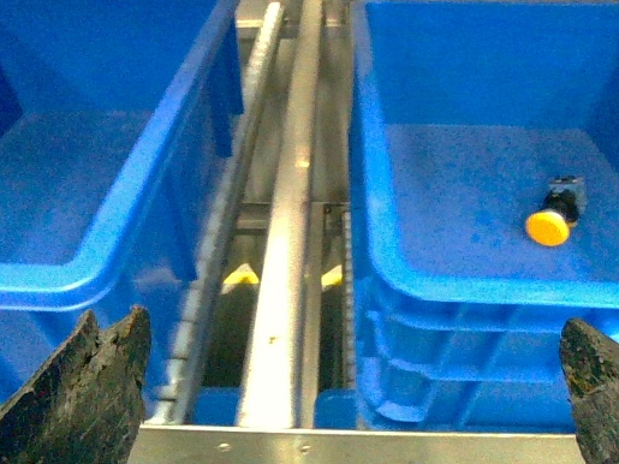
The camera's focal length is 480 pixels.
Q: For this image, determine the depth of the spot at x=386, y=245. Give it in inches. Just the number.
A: 9.8
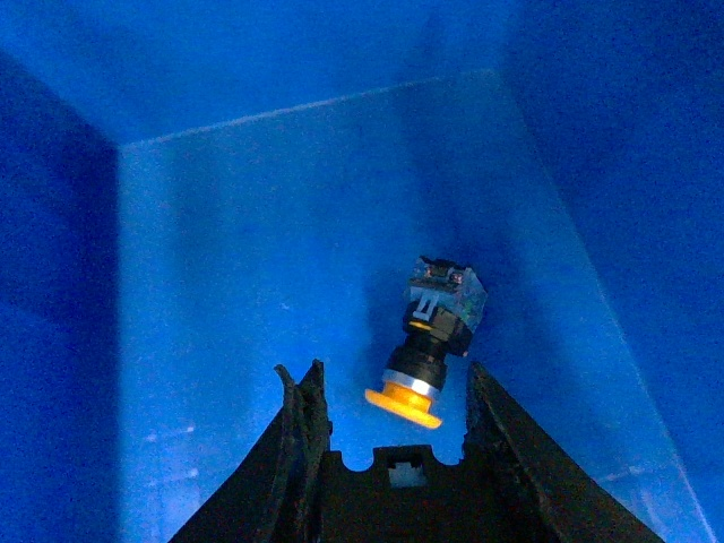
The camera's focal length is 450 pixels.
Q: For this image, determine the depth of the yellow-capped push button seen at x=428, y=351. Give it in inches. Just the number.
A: 8.5
